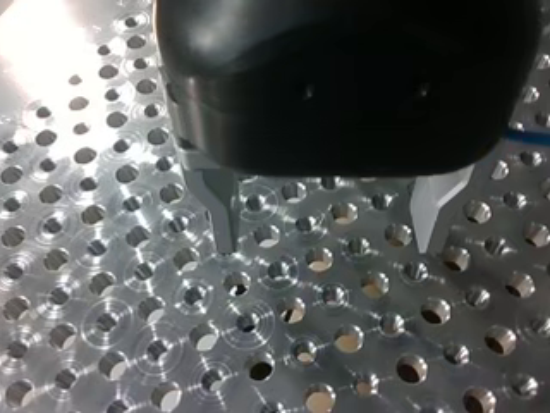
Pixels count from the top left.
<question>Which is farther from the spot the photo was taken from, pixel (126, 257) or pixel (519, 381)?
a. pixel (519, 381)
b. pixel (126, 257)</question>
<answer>b</answer>
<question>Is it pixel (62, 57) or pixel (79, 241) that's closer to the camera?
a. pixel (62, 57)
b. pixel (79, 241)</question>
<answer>b</answer>
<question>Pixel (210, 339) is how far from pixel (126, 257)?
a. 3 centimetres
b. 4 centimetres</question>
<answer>b</answer>
